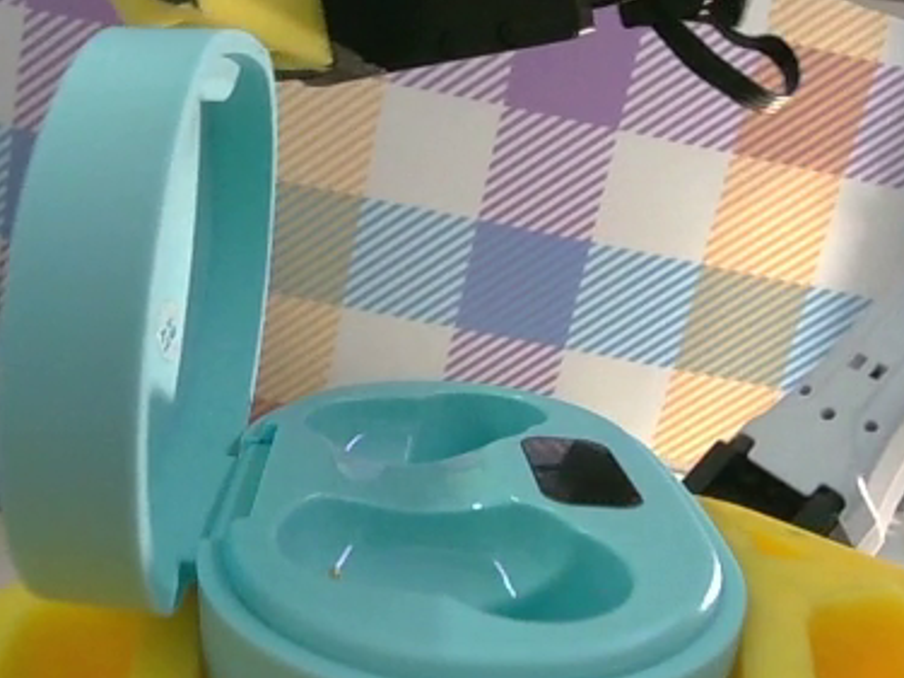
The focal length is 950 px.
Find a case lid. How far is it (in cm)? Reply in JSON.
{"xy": [138, 276], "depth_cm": 5.4}
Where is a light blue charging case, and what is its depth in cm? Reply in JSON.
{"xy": [577, 655], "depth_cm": 5.3}
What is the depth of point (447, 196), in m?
0.71
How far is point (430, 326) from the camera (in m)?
0.73
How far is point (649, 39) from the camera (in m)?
0.69
